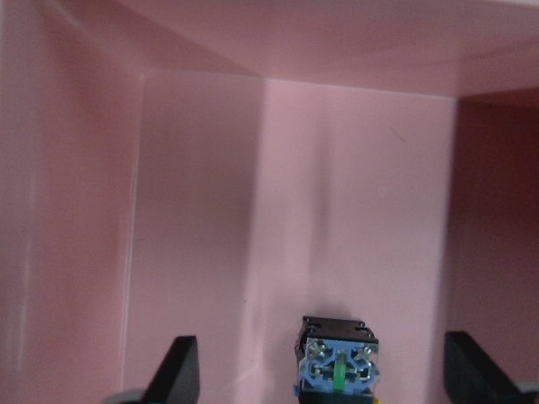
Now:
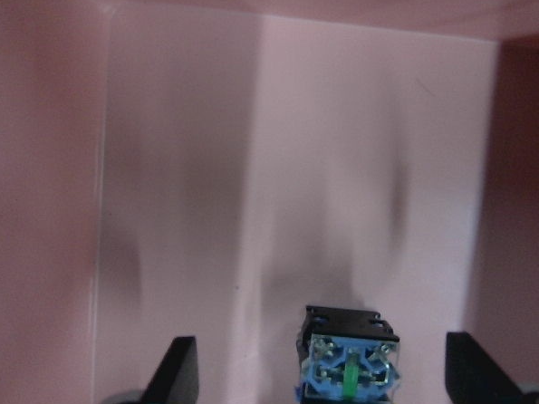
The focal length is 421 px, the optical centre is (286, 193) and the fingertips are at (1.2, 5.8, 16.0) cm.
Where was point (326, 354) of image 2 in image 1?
[319, 354]
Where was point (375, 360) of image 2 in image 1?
[359, 360]
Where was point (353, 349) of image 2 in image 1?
[341, 350]
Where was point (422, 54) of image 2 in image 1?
[396, 109]
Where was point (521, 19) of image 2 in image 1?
[476, 79]
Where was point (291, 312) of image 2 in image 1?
[290, 321]
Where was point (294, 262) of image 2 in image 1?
[293, 280]
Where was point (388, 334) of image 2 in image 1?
[370, 338]
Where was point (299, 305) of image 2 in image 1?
[297, 316]
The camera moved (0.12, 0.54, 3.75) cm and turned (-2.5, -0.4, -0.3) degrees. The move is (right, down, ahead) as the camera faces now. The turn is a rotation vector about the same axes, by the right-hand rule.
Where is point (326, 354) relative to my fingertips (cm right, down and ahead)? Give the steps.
In image 1: (319, 354)
Lens distortion: small
With the camera's turn undone = (319, 354) rotated by (2.5, 0.4, 0.3) degrees = (321, 334)
Disparity in y = 334 − 354 = -20 px
Pixels from centre = 334 − 193 = 141 px
Depth = (focal length × move down − pixels from centre × move ahead) ÷ disparity = (421 × 0.54 − 141 × 3.75) ÷ (-20) = (227.34 − 528.75) ÷ (-20) = -301.41 ÷ (-20) = 15.1 cm
Right of the camera = (x − centre x) × depth ÷ focal length = (326 − 286) × 15.1 ÷ 421 = 1.4 cm
Down from the camera = (y − centre y) × depth ÷ focal length = (354 − 193) × 15.1 ÷ 421 = 5.8 cm
From the fingertips = (right, down, depth) − fingertips = (1.4, 5.8, 15.1) − (1.2, 5.8, 16.0) = (0.2, 0.0, -0.9) cm
Between the fingers? yes
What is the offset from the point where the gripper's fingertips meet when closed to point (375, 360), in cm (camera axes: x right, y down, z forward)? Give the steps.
In image 1: (359, 360)
Lens distortion: small
With the camera's turn undone = (359, 360) rotated by (2.5, 0.4, 0.3) degrees = (360, 340)
Disparity in y = 340 − 360 = -20 px
Pixels from centre = 340 − 193 = 147 px
Depth = (focal length × move down − pixels from centre × move ahead) ÷ disparity = (421 × 0.54 − 147 × 3.75) ÷ (-20) = (227.34 − 551.25) ÷ (-20) = -323.91 ÷ (-20) = 16.2 cm
Right of the camera = (x − centre x) × depth ÷ focal length = (375 − 286) × 16.2 ÷ 421 = 3.4 cm
Down from the camera = (y − centre y) × depth ÷ focal length = (360 − 193) × 16.2 ÷ 421 = 6.4 cm
From the fingertips = (right, down, depth) − fingertips = (3.4, 6.4, 16.2) − (1.2, 5.8, 16.0) = (2.2, 0.6, 0.2) cm
Between the fingers? maybe
